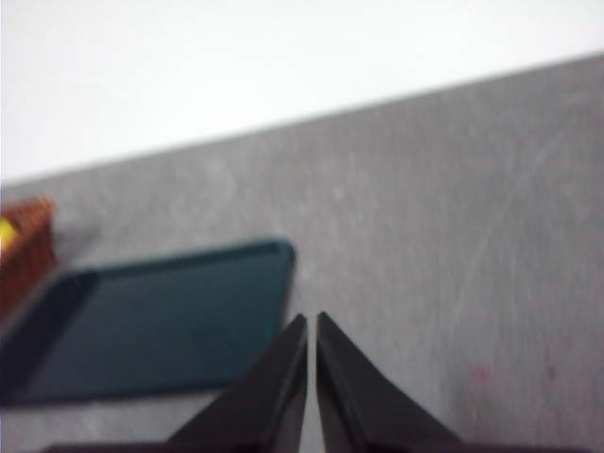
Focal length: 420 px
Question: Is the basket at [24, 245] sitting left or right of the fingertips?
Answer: Left

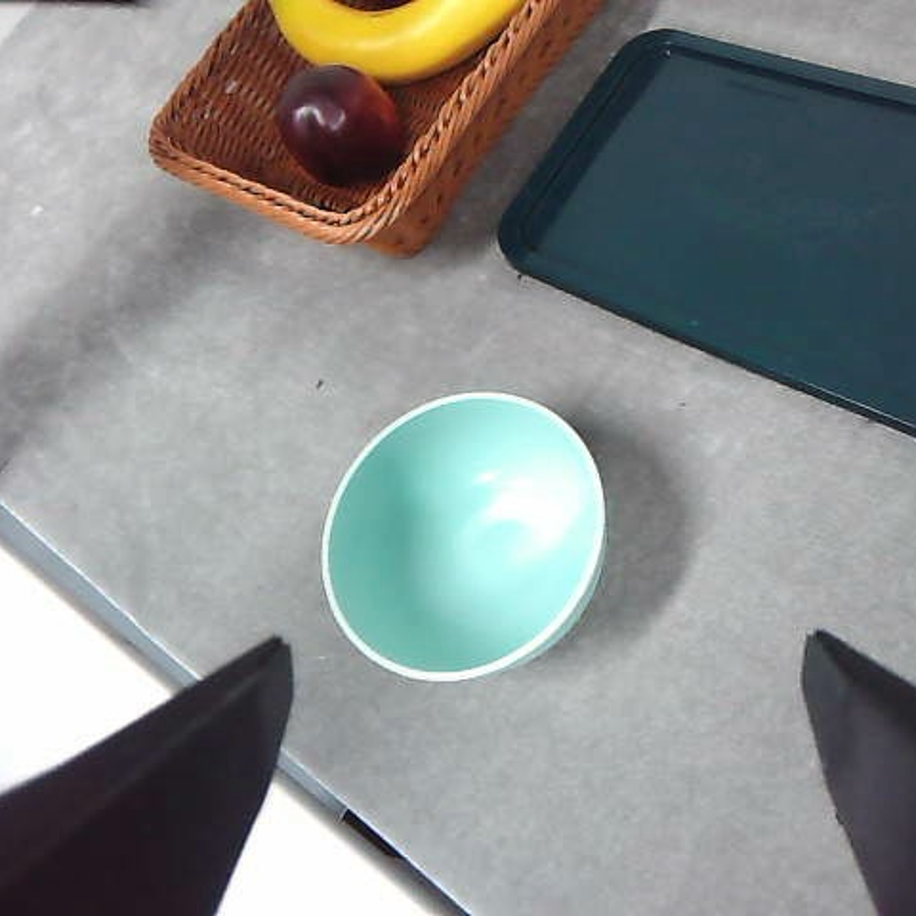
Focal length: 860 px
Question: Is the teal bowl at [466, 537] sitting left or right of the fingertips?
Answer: Left

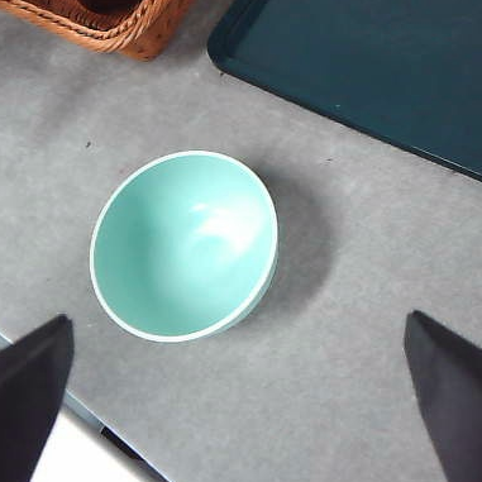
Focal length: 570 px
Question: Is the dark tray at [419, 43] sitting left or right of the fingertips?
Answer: Right

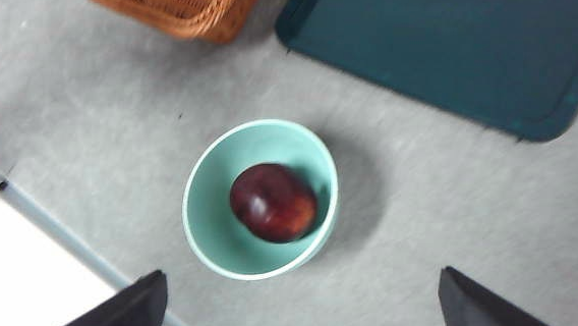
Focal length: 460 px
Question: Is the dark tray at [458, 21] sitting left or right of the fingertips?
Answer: Right

